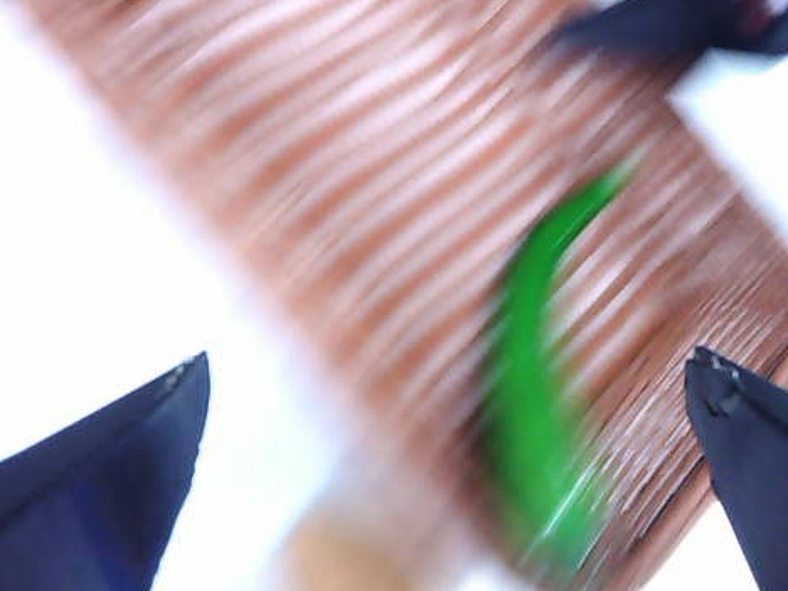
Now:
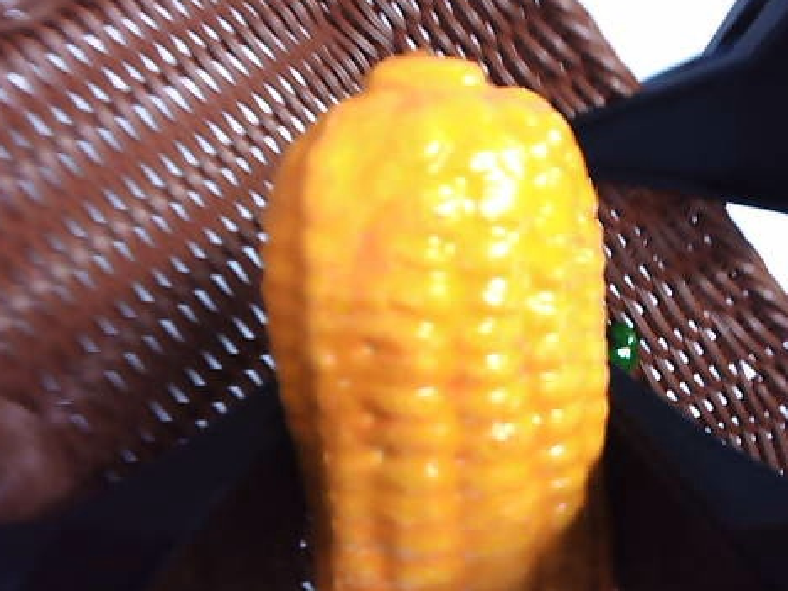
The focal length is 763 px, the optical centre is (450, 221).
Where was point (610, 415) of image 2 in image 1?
on the gripper
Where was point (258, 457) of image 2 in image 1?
on the gripper
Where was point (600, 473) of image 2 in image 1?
on the gripper
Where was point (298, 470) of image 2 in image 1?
on the gripper
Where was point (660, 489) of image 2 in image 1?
on the gripper
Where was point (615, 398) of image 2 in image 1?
on the gripper
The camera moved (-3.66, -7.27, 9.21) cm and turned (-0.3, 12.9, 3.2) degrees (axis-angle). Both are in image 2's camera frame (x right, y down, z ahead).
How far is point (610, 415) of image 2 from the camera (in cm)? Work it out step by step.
Same point in image 1: it moves with the camera, so can't triangulate
Depth ≈ 11.1 cm
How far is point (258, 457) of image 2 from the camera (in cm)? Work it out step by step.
Same point in image 1: it moves with the camera, so can't triangulate
Depth ≈ 9.4 cm
